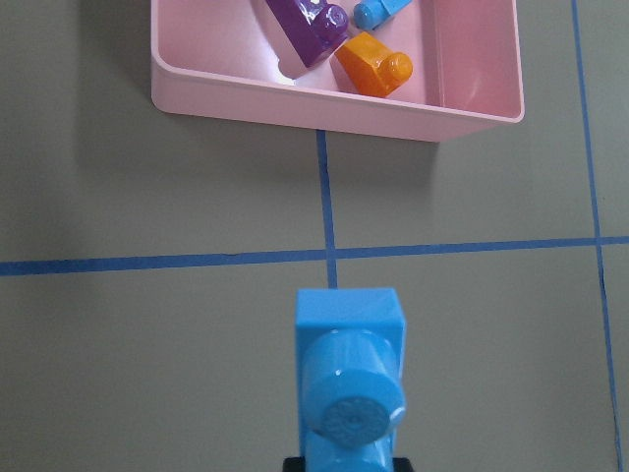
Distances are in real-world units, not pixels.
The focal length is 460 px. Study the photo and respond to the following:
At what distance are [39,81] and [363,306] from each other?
13.13 inches

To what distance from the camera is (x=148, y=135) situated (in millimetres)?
374

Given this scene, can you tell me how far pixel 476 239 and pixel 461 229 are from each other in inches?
0.91

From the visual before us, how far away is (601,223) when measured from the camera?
606mm

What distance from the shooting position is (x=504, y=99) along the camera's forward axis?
16.99 inches

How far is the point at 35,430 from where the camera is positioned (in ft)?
1.063

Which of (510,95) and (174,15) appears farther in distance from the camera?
(510,95)

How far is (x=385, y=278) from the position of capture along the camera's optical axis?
18.01 inches

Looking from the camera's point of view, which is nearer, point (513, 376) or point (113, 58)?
point (113, 58)

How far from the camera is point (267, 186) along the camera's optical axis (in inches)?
16.29

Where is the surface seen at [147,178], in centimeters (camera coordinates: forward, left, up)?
(37.1, 13.5, 4.9)

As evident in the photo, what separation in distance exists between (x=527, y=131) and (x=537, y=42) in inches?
4.82

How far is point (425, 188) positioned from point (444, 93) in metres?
0.109

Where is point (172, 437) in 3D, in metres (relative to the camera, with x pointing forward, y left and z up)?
(0.362, 0.113, -0.157)

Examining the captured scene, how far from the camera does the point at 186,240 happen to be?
379mm

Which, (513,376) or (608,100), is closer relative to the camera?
(513,376)

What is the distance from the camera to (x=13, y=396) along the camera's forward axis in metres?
0.320

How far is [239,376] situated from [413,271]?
0.667 feet

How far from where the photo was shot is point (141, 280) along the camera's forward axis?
36.2 centimetres

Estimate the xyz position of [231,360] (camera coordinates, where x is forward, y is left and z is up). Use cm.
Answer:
(38.6, 7.1, -10.3)

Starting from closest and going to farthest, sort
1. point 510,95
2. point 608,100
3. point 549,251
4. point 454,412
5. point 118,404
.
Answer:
1. point 118,404
2. point 510,95
3. point 454,412
4. point 549,251
5. point 608,100

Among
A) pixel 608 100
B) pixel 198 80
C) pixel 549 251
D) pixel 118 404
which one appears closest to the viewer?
pixel 198 80

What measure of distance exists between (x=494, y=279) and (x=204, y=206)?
33.2 centimetres
